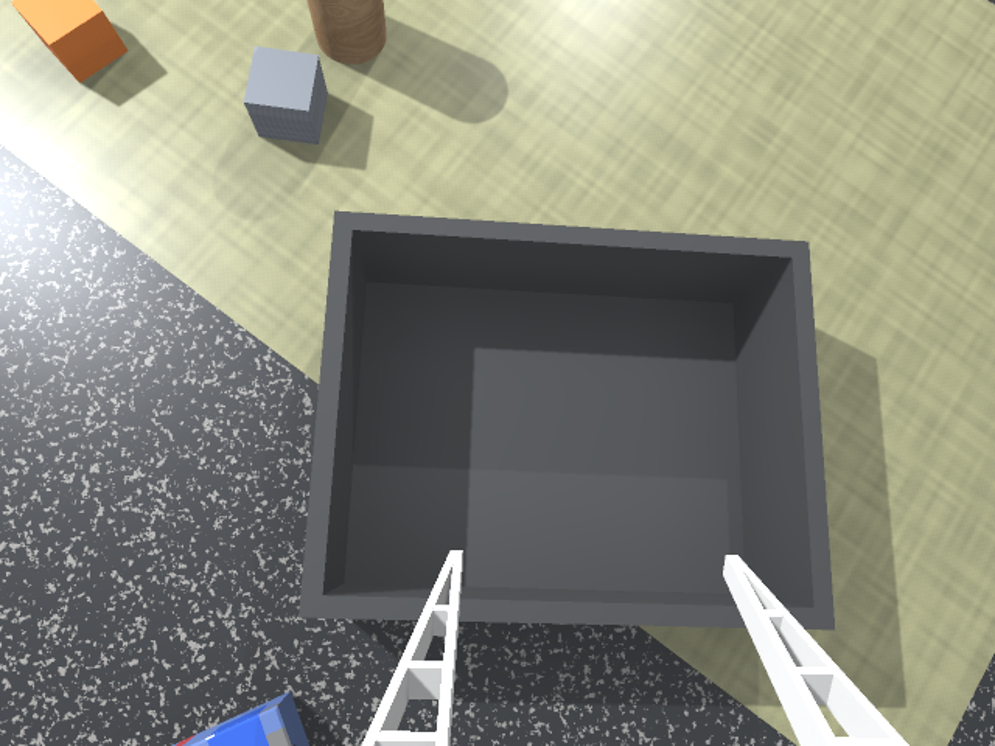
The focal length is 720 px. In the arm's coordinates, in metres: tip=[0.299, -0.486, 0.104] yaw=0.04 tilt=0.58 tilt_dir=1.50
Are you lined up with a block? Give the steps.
Block: at (286, 95)
Going straight down, the gripper lands at: (525, 549)
Error right in the image ≈ -0.098 m
Error up in the image ≈ 0.173 m
Image right, in the arm's axes = (cos(yaw), sin(yaw)) = (cos(0.04), sin(0.04)) = (0.999, 0.040)
Image up, in the arm's axes = (-sin(yaw), cos(yaw)) = (-0.040, 0.999)
Move = error right × image right + error up × image up = -0.098 × (0.999, 0.040) + 0.173 × (-0.040, 0.999) = (-0.105, 0.169) m
Goal = tip + move = (0.299, -0.486) + (-0.105, 0.169) = (0.194, -0.317) m
Length of the move = √((-0.105)² + 0.169²) = 0.199 m
Lined up (within 0.02 m)? 0.199 ≥ 0.02, so no
